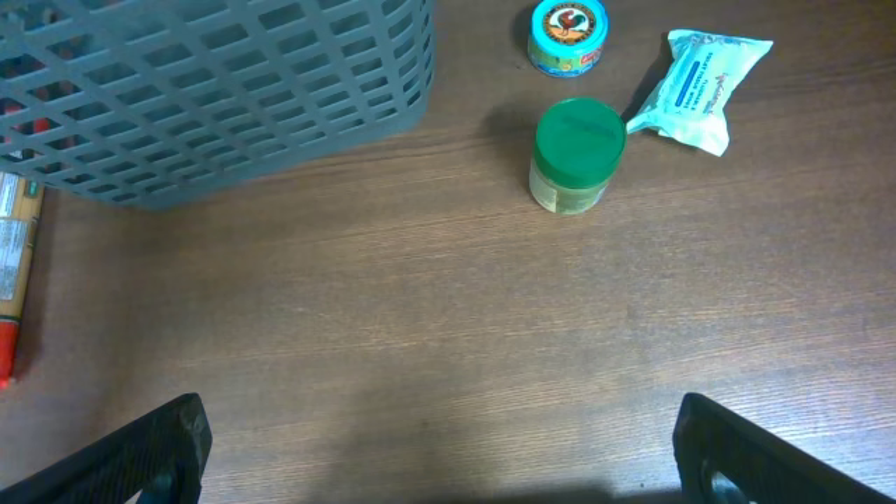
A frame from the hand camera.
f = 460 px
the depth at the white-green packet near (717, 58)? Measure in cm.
Looks like 39.9 centimeters.
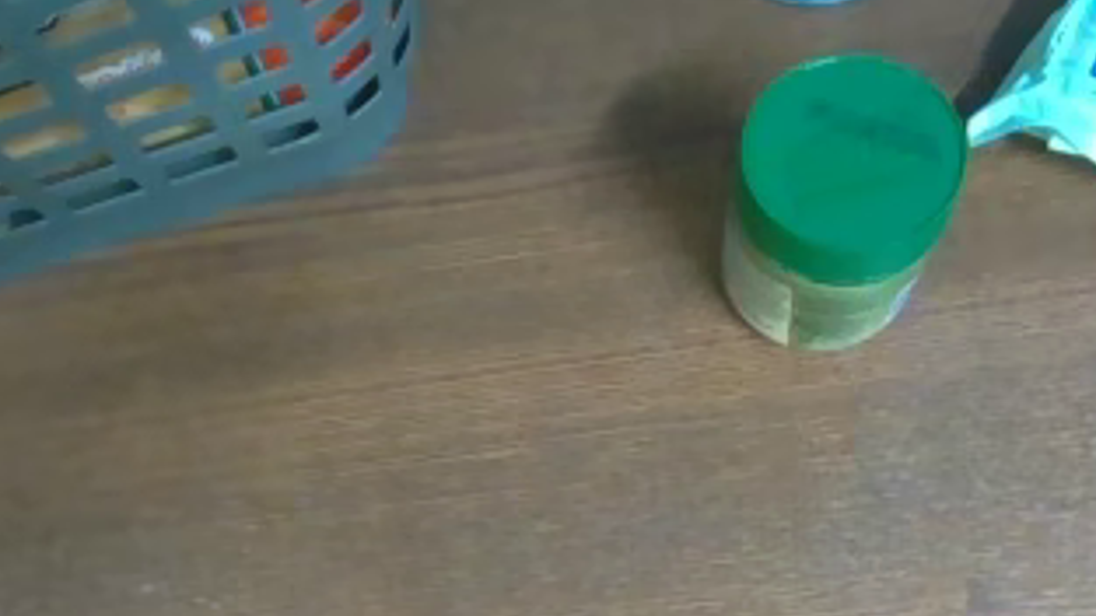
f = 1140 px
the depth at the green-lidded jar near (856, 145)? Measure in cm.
Looks like 33.7 centimeters.
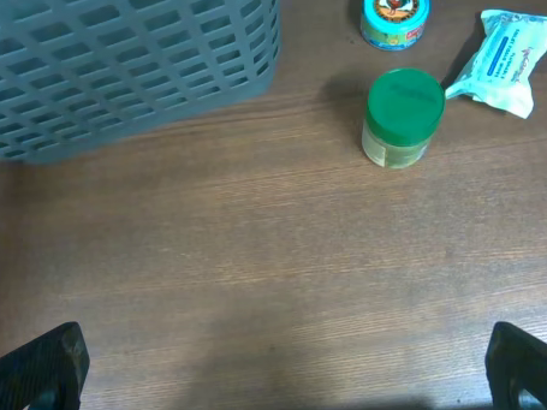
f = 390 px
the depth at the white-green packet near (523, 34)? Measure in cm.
Looks like 40.0 centimeters.
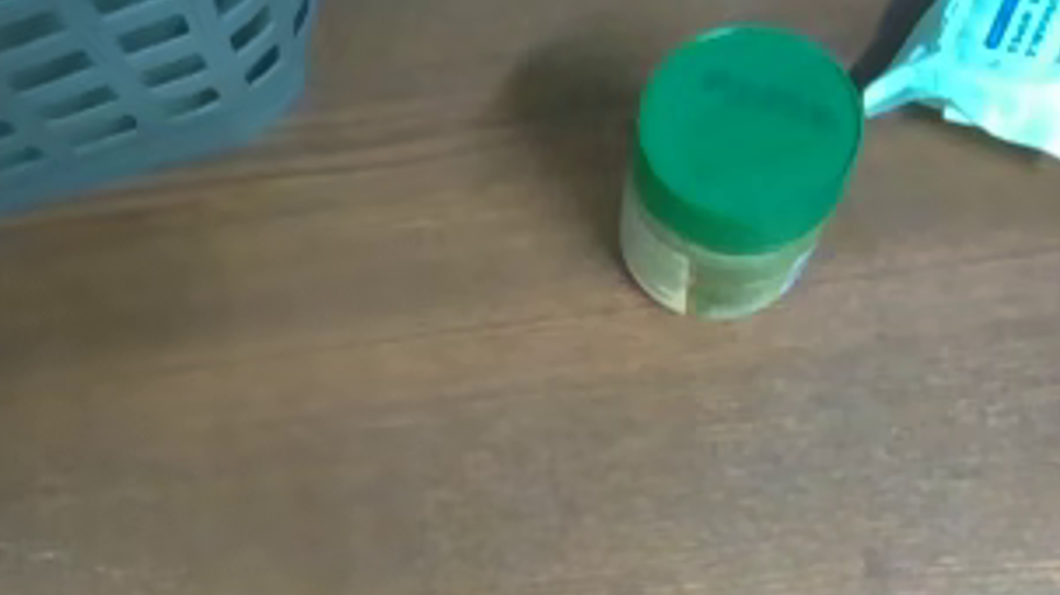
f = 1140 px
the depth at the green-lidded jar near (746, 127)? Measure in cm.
Looks like 33.7 centimeters.
